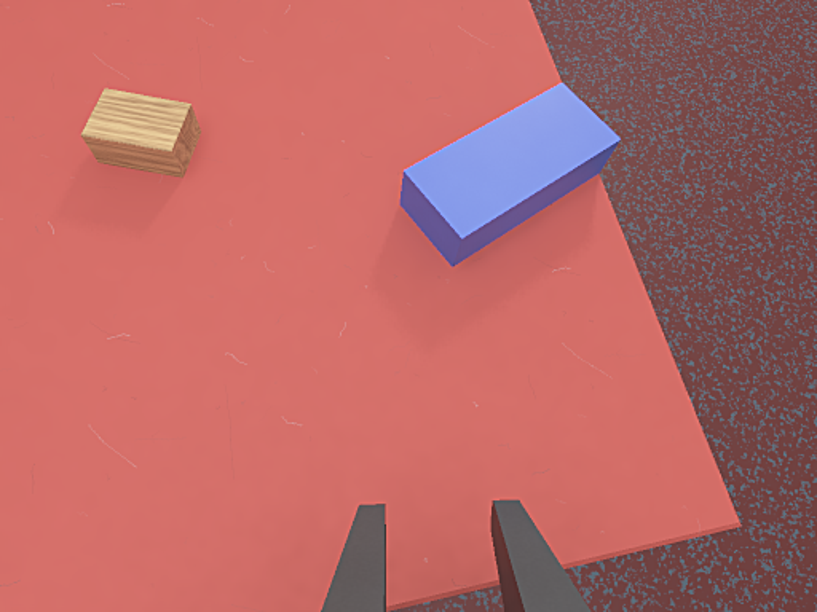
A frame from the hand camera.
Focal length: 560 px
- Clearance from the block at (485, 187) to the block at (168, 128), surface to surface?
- around 11.2 cm
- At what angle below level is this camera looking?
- around 66 deg
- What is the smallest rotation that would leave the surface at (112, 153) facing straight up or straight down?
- around 90 deg
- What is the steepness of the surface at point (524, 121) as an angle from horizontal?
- around 0 deg
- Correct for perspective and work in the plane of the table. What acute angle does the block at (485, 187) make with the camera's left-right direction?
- around 37 deg
